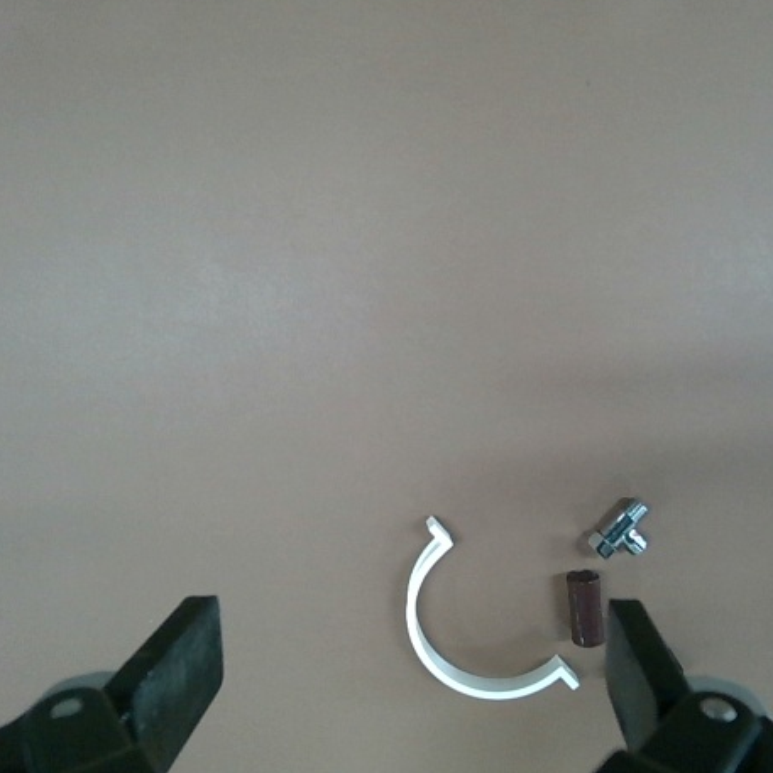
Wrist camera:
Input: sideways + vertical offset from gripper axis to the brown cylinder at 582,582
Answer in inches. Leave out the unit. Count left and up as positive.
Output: (-4.8, -5.7)
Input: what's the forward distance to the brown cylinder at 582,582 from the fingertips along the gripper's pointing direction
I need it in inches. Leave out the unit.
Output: 15.7
